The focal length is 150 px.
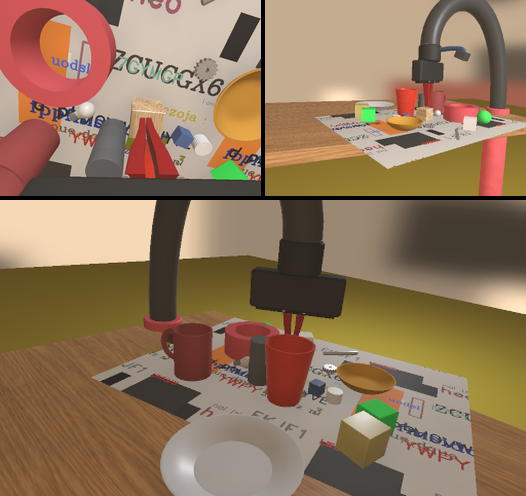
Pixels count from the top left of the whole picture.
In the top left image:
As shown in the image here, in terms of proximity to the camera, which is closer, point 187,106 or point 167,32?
point 167,32

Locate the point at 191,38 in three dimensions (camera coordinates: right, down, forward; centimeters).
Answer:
(7.2, -7.0, 18.1)

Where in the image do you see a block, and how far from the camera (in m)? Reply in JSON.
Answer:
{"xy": [182, 137], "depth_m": 0.211}

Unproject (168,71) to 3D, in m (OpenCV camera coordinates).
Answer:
(0.049, -0.034, 0.197)

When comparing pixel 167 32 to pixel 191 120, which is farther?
pixel 191 120

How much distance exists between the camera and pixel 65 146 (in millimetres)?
248

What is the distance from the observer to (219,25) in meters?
0.174

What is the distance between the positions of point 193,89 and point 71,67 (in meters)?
0.163

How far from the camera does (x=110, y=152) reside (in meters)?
0.162

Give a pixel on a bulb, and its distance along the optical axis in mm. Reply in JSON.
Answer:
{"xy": [83, 112], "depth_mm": 197}

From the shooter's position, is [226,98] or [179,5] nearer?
[179,5]

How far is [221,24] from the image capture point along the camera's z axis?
0.174 m

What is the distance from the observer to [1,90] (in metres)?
0.212

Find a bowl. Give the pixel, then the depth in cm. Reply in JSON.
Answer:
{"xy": [240, 108], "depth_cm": 21.0}

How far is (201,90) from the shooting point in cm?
20.6

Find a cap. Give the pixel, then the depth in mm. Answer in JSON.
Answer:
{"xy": [201, 145], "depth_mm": 218}

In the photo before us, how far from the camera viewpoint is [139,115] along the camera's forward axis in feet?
0.582

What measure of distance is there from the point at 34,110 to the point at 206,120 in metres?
0.253

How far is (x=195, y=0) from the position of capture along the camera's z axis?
16.6 centimetres

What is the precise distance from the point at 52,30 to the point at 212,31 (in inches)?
7.43

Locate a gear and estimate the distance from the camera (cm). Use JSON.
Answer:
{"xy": [209, 70], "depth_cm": 18.7}

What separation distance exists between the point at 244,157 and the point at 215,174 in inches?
2.19

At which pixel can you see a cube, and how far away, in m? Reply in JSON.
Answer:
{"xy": [145, 112], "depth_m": 0.176}
